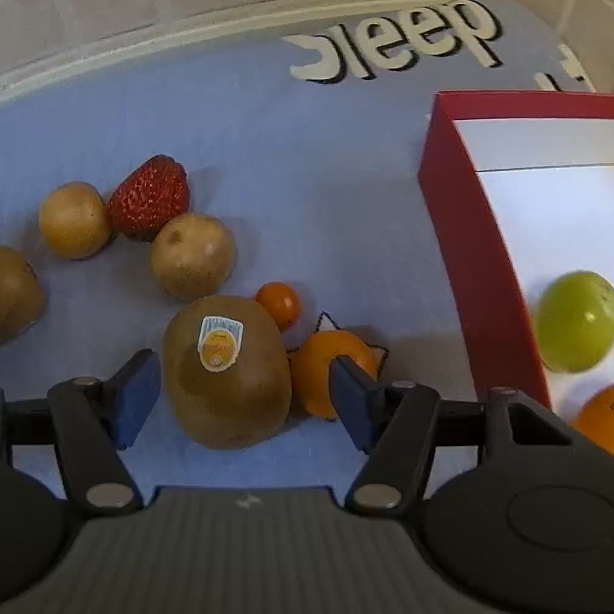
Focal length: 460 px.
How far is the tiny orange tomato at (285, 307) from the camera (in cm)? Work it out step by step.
Real size ≈ 2.4 cm
Edge pixels: (266, 283), (297, 321)
Size in pixels = √((297 - 266)² + (321 - 283)²) = 49 px
Depth = focal length × real size / size in pixels = 460 × 2.4 / 49 = 22.5 cm
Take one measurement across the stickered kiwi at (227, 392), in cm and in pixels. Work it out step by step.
Real size ≈ 6.4 cm
Edge pixels: (219, 294), (233, 448)
Size in pixels = √((233 - 219)² + (448 - 294)²) = 155 px
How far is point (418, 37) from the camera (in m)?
0.304
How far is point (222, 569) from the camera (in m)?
0.042
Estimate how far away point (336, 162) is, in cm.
27.3
